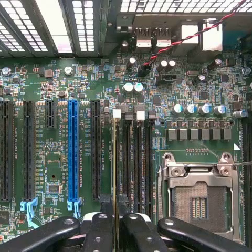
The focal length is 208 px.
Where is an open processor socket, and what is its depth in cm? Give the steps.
Pixel: (200, 199)
Edge pixels: (167, 197), (238, 197)
Size in the image = 238 - 167 = 71 px
Actual size: about 6.7 cm
Distance from the camera = focal length * actual size / size in the image = 208 * 6.7 / 71 = 19.6 cm
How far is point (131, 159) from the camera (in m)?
0.19
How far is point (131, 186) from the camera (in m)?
0.19
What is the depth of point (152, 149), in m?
0.19
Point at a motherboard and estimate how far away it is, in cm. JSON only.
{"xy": [53, 173], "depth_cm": 19.3}
